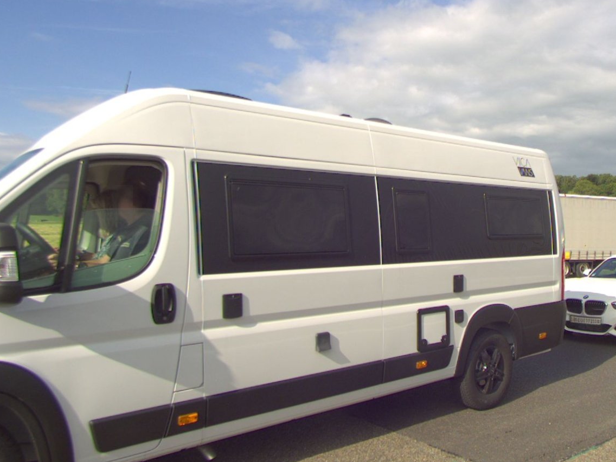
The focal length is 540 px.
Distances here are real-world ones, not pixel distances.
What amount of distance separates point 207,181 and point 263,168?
0.40 meters

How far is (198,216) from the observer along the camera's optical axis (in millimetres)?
3298

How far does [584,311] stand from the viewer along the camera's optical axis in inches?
312

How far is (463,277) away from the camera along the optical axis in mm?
4550

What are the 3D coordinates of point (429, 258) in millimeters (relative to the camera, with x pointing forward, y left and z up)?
(4344, -1004, -215)

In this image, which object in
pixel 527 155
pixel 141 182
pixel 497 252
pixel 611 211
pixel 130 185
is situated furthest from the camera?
pixel 611 211

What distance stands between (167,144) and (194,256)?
65cm

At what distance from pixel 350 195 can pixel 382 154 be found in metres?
0.47

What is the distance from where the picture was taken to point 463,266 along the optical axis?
456 centimetres

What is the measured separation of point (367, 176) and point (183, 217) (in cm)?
142

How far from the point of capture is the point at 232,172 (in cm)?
348

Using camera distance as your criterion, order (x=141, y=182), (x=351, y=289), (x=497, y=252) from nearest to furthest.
(x=141, y=182)
(x=351, y=289)
(x=497, y=252)

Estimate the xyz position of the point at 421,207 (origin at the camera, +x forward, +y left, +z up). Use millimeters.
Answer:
(4366, -932, 190)

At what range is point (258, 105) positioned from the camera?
3658 millimetres

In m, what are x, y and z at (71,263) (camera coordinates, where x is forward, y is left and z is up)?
(3.15, 1.29, -0.18)

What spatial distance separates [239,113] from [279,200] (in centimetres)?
60

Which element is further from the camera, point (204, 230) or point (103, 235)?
point (204, 230)

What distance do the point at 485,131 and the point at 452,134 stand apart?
0.31 meters

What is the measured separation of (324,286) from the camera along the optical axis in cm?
375

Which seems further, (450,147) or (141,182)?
(450,147)

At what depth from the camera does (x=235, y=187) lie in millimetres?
3492

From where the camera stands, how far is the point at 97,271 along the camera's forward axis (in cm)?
298
